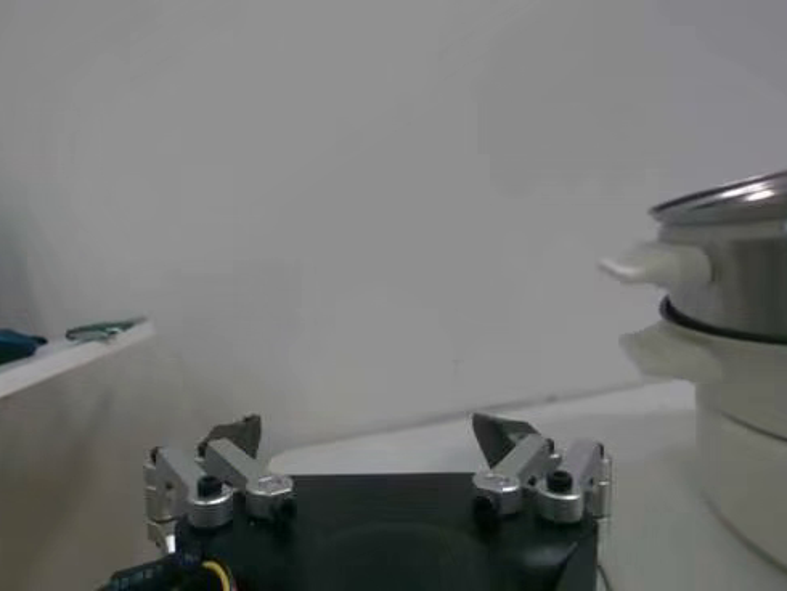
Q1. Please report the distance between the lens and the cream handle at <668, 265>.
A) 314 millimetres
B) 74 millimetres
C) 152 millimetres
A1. A

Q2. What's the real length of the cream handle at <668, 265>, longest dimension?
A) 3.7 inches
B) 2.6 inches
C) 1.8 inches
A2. B

